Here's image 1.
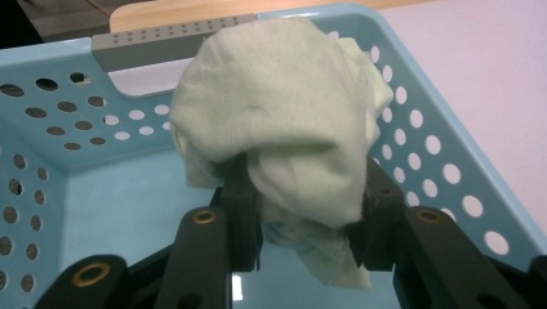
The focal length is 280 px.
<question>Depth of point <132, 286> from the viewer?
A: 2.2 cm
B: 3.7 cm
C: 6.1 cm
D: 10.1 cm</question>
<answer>C</answer>
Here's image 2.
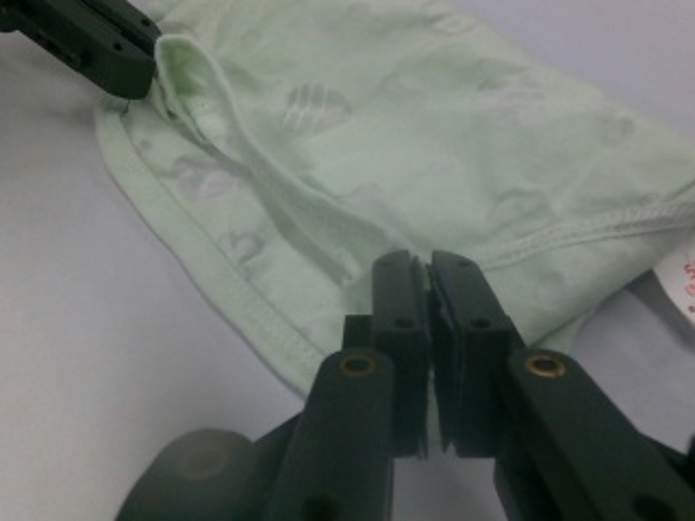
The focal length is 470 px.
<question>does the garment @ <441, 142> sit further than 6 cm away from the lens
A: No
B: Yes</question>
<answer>B</answer>
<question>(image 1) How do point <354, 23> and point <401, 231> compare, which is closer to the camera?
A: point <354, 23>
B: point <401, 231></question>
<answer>B</answer>
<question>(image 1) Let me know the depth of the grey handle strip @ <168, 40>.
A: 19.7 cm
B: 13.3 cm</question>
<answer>B</answer>
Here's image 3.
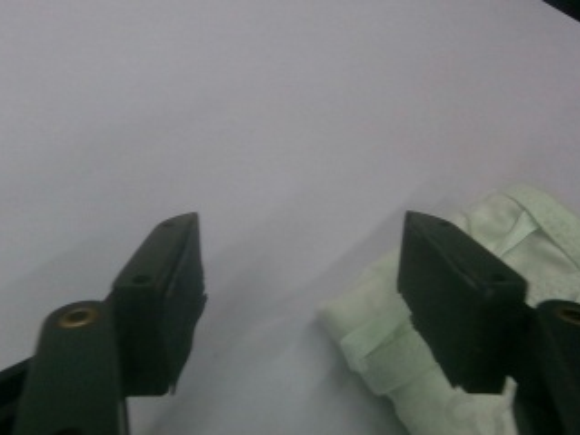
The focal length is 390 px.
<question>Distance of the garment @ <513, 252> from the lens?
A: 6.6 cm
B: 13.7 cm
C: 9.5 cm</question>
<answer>B</answer>
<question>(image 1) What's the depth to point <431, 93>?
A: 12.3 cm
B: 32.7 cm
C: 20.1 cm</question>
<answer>A</answer>
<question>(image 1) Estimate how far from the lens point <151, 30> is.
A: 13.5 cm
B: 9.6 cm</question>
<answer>A</answer>
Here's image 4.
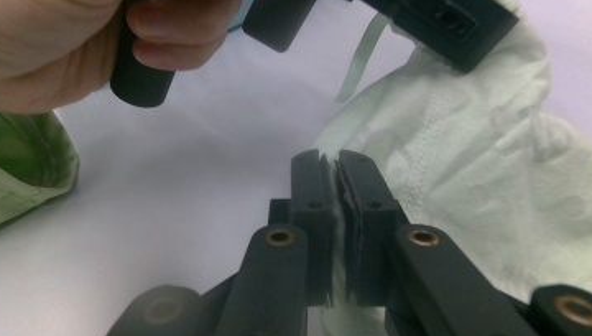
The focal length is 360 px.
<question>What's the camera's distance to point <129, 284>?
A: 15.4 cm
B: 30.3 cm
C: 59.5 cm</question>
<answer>A</answer>
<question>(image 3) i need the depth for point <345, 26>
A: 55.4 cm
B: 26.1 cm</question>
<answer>B</answer>
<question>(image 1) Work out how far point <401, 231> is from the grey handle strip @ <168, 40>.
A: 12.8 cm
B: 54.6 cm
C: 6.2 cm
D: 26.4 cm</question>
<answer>A</answer>
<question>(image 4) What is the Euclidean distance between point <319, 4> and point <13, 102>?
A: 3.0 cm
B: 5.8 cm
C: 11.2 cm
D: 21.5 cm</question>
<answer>D</answer>
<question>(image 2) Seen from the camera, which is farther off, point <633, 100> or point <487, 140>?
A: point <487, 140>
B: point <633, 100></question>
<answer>B</answer>
